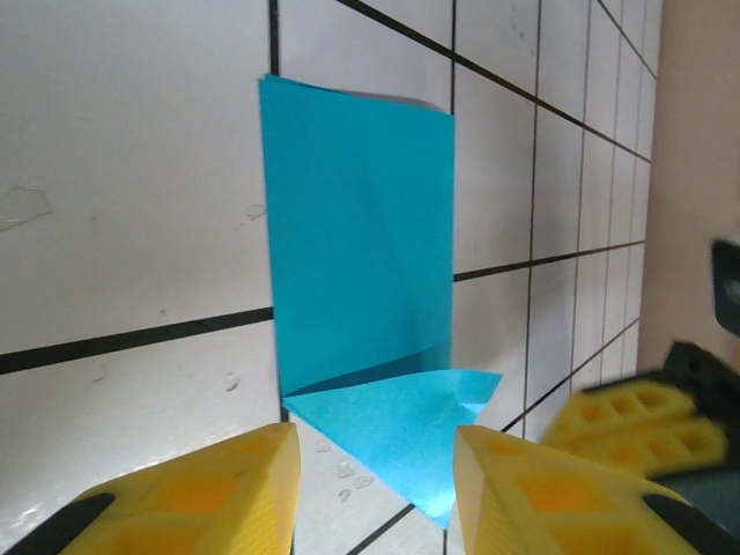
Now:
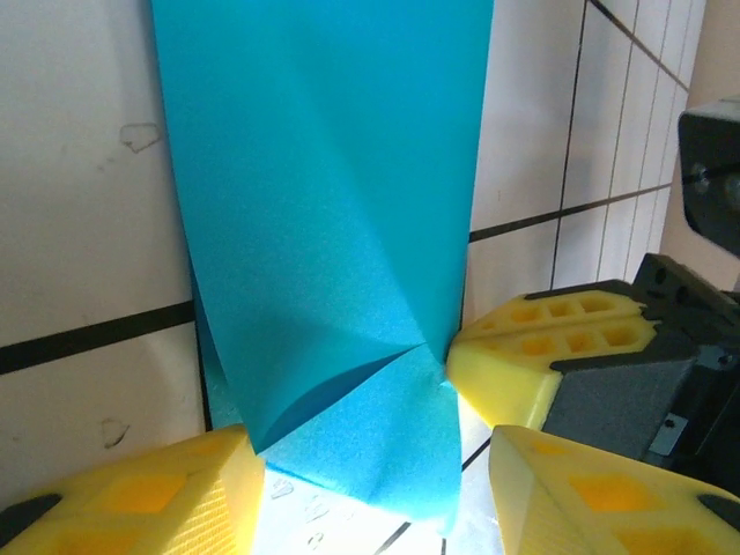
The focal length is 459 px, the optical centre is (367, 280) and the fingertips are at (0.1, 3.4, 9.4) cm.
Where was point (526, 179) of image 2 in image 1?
[498, 237]
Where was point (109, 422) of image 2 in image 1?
[229, 375]
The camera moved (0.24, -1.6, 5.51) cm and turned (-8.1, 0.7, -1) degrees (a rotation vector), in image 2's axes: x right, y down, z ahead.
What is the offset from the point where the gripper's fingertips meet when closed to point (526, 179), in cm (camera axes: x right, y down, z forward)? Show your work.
In image 1: (498, 237)
Lens distortion: small
Corrected for the turn = (498, 237) rotated by (8.1, -0.7, 1) degrees = (496, 173)
Parallax in x = 496 − 526 = -30 px
Pixels from centre = 496 − 367 = 129 px
Depth = (focal length × move right − pixels from centre × move ahead) / parallax = (459 × 0.24 − 129 × 5.51) / (-30) = (110.16 − 710.79) / (-30) = -600.63 / (-30) = 20.0 cm
Right of the camera = (x − centre x) × depth / focal length = (526 − 367) × 20.0 / 459 = 6.9 cm
Down from the camera = (y − centre y) × depth / focal length = (179 − 280) × 20.0 / 459 = -4.4 cm
From the fingertips = (right, down, depth) − fingertips = (6.9, -4.4, 20.0) − (0.1, 3.4, 9.4) = (6.8, -7.8, 10.6) cm
Would the fingertips close on that exact spot? no
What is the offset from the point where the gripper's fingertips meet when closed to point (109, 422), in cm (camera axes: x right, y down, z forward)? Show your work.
In image 1: (229, 375)
Lens distortion: small
Corrected for the turn = (229, 375) rotated by (8.1, -0.7, 1) degrees = (224, 307)
Parallax in x = 224 − 109 = 115 px
Pixels from centre = 224 − 367 = -143 px
Depth = (focal length × move right − pixels from centre × move ahead) / parallax = (459 × 0.24 − (-143) × 5.51) / 115 = (110.16 − (-787.93)) / 115 = 898.09 / 115 = 7.8 cm
Right of the camera = (x − centre x) × depth / focal length = (109 − 367) × 7.8 / 459 = -4.4 cm
Down from the camera = (y − centre y) × depth / focal length = (422 − 280) × 7.8 / 459 = 2.4 cm
From the fingertips = (right, down, depth) − fingertips = (-4.4, 2.4, 7.8) − (0.1, 3.4, 9.4) = (-4.5, -1.0, -1.6) cm
Would the fingertips close on that exact spot? maybe
